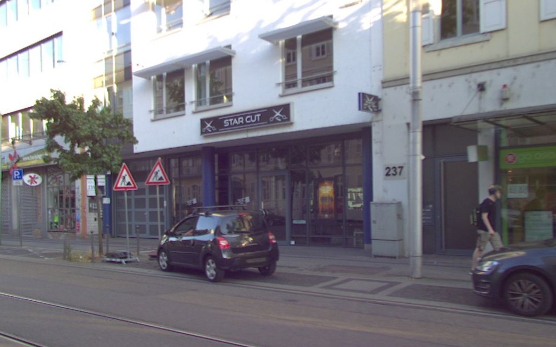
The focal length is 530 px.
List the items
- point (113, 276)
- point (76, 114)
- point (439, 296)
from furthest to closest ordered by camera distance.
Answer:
point (76, 114) > point (113, 276) > point (439, 296)

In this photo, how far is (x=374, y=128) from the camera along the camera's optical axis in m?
15.7

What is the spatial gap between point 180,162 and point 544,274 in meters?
16.0

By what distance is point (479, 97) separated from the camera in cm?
1307

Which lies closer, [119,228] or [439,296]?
[439,296]

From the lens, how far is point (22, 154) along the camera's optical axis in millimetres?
26763

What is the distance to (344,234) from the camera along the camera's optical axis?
16775 millimetres

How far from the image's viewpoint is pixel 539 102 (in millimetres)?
12300

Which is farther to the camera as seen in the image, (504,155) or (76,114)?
(76,114)

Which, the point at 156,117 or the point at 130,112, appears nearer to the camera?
the point at 156,117

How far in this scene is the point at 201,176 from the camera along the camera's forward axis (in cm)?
2082

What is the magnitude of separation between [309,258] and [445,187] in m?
4.05

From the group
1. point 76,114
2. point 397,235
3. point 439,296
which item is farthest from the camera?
point 76,114

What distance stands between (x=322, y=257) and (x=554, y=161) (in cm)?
617

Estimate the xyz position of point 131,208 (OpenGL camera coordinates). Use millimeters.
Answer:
(-6691, -1541, -23778)

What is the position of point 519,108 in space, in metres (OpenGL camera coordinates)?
(5.46, 1.42, -12.60)

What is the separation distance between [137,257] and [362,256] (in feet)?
22.7

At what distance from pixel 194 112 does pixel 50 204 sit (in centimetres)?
1182

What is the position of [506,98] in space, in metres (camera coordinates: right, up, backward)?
(5.22, 1.65, -12.72)

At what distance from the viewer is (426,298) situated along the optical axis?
908 cm

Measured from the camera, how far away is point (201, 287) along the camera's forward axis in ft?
33.9

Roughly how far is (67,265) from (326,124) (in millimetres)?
8670

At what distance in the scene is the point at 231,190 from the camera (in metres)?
19.9
